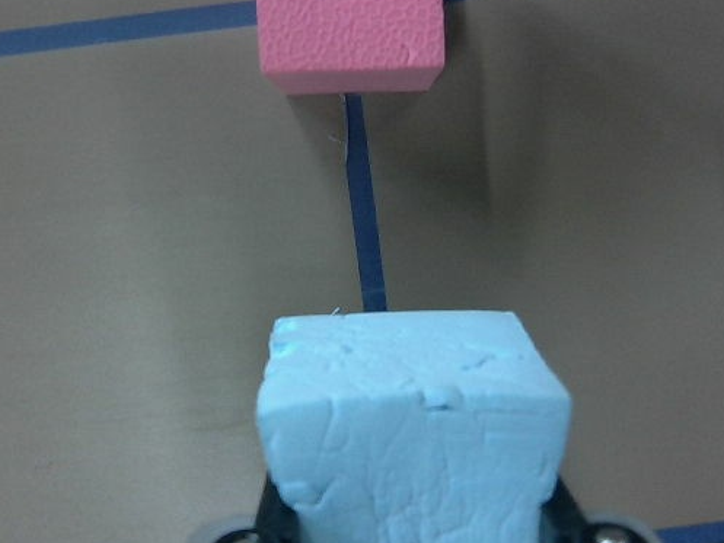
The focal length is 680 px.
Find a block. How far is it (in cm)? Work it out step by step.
Location: (412, 427)
Edge pixels: (264, 447), (563, 447)
Span in pixels = 563 − 264 = 299 px
Actual span ≈ 5.6 cm
Distance = focal length × actual span ÷ span in pixels = 680 × 5.6 ÷ 299 = 12.7 cm
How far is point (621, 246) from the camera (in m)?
0.282
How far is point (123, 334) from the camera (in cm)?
28.7
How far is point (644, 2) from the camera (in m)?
0.273
